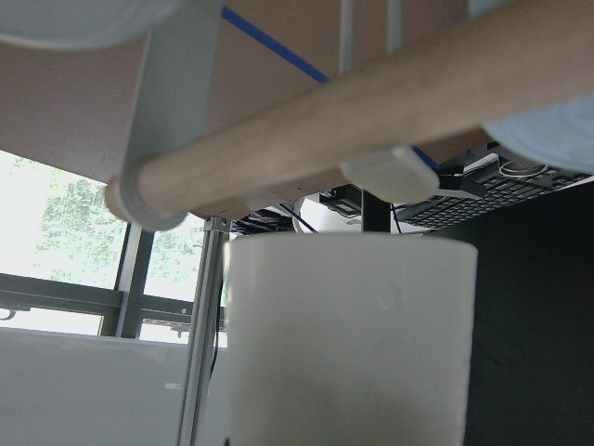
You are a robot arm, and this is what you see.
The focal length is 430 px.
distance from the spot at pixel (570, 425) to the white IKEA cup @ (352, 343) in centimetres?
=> 37.4 centimetres
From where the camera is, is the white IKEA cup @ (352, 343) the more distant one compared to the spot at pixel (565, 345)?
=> No
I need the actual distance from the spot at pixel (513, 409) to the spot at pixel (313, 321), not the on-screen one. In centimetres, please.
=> 41.0 centimetres
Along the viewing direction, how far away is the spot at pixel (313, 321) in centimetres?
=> 8.8 centimetres
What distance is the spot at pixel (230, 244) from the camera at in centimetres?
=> 11.1 centimetres
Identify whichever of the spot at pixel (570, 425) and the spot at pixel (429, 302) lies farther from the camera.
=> The spot at pixel (570, 425)
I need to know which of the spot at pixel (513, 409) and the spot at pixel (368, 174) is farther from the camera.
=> The spot at pixel (513, 409)
